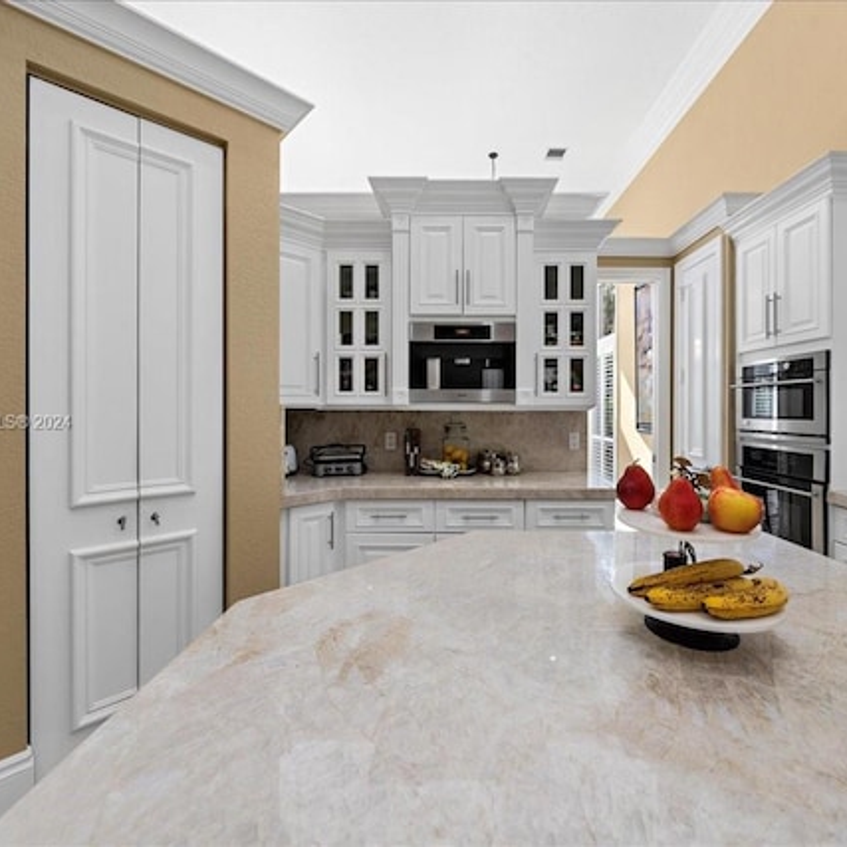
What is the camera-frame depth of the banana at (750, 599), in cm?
84.5
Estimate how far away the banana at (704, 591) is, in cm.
88.9
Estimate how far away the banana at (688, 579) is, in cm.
93.0
